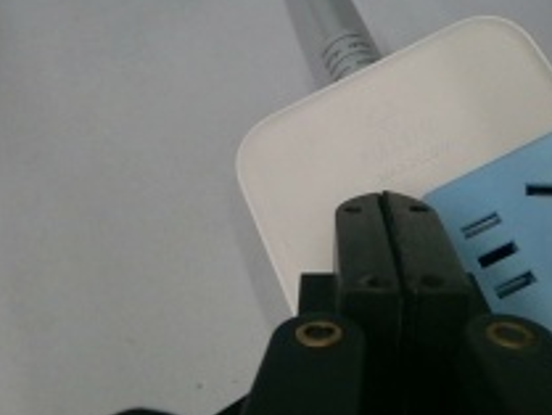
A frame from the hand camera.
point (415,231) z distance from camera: 3.3 inches
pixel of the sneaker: not found
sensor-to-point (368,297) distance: 2.8 inches
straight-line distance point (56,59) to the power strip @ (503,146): 5.7 inches
